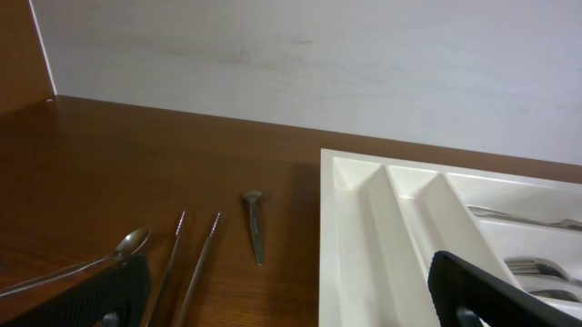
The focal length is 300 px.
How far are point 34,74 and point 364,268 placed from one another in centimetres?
70.5

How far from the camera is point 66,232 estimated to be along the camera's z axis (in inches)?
12.06

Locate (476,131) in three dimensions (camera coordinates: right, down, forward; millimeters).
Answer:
(376, -67, 597)

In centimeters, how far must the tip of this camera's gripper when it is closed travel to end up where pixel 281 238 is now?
24.5

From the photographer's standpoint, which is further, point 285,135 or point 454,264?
point 285,135

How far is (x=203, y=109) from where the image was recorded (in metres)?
0.620

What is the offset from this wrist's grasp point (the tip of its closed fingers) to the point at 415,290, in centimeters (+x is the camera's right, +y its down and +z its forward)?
(10.9, 7.7, 16.3)

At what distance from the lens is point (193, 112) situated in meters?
0.625

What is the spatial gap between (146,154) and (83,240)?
183 millimetres

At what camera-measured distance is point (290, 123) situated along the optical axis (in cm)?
62.1

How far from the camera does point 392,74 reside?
1.826 ft

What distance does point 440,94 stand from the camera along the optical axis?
56.8 centimetres

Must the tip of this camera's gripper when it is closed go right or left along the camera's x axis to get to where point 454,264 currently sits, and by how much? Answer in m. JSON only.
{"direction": "right", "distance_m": 0.047}

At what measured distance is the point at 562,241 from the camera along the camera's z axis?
34.6cm

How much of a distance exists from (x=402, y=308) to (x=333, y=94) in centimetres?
41.7

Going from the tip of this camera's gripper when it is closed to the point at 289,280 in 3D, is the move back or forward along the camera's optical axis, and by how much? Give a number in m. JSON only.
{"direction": "forward", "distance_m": 0.192}

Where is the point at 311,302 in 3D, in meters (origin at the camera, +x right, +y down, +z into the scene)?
(0.017, 0.127, 0.268)

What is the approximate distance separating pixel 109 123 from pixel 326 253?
48.6cm

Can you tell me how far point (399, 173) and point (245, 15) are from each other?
0.382 m

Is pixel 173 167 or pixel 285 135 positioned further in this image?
pixel 285 135

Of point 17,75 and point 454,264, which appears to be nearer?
point 454,264

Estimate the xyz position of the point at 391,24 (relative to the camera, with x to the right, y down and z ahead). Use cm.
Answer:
(17.4, -24.6, 51.5)

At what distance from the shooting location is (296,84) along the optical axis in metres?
0.580

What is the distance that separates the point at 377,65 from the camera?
1.809 ft

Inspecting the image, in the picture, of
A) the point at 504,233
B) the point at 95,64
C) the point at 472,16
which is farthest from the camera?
the point at 95,64

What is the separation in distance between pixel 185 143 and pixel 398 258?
0.381 metres

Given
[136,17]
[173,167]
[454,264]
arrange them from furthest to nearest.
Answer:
[136,17], [173,167], [454,264]
